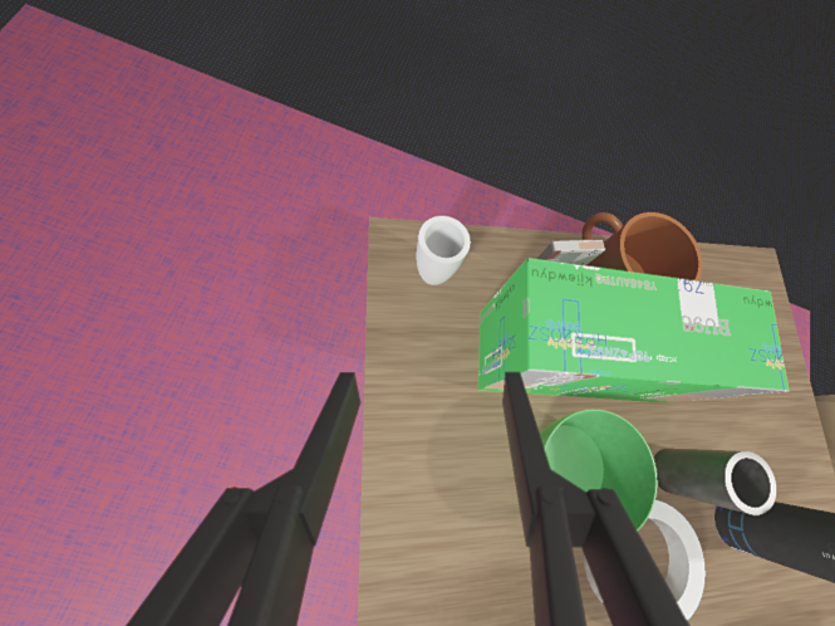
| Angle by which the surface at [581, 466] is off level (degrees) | 0 degrees |
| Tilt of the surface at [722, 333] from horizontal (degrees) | 0 degrees |
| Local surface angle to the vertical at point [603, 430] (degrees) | 14 degrees |
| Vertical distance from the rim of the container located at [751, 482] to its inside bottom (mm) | 80 millimetres |
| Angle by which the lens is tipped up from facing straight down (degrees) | 19 degrees |
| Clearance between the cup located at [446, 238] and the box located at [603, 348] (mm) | 42 millimetres |
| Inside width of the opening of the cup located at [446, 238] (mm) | 36 millimetres |
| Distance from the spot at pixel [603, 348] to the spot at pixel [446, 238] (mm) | 177 millimetres |
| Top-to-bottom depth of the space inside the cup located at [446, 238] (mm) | 63 millimetres |
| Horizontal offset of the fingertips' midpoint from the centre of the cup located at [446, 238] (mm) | 146 millimetres |
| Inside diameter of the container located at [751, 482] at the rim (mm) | 39 millimetres |
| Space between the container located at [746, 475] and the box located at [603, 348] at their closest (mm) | 46 millimetres |
